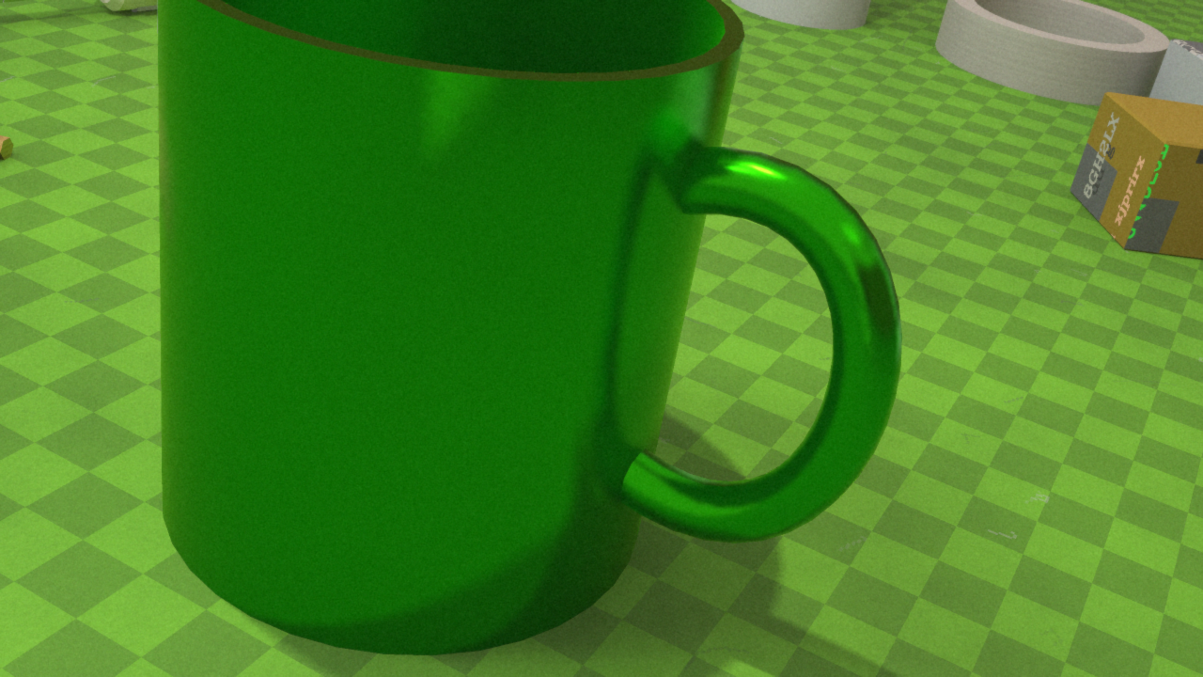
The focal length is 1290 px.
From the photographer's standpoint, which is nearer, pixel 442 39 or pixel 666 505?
pixel 666 505

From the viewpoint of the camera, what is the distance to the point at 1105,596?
0.812 ft

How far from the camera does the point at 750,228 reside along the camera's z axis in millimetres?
376

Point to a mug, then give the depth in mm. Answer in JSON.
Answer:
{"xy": [464, 307], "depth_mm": 175}

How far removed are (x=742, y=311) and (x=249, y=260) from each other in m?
0.173

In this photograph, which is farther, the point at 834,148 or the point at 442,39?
the point at 834,148

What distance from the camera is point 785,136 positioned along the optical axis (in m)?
0.452

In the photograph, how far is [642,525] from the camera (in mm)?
244

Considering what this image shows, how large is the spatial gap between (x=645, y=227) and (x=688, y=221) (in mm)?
12

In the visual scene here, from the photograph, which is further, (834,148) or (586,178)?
(834,148)

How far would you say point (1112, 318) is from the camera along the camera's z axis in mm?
361

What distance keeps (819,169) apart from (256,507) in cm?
27.6

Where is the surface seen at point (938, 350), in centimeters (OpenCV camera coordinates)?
(8.5, 0.3, 32.7)

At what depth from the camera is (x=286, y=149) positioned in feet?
0.548

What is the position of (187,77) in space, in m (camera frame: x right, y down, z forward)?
(-0.056, -0.035, 0.174)

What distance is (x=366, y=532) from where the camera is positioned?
193mm

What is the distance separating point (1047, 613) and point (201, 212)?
6.52 inches

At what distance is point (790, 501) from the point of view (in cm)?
19.8
